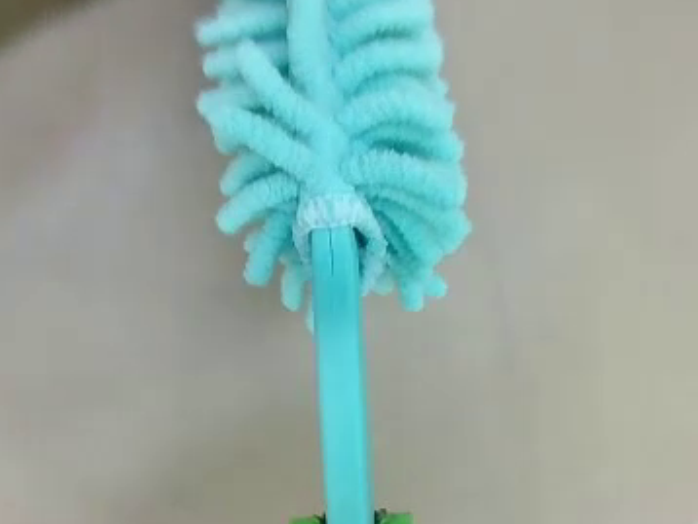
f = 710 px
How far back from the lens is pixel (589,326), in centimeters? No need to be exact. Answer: Depth: 37 centimeters.
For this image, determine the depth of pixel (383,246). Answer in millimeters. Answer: The camera is 150 millimeters from pixel (383,246).
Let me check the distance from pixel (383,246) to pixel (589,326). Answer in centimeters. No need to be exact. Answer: Straight line: 25 centimeters.
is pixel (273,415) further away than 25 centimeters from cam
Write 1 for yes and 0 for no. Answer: 1
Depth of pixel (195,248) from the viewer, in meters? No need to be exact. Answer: Approximately 0.34 meters.
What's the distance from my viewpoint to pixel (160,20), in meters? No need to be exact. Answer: Close to 0.34 meters.
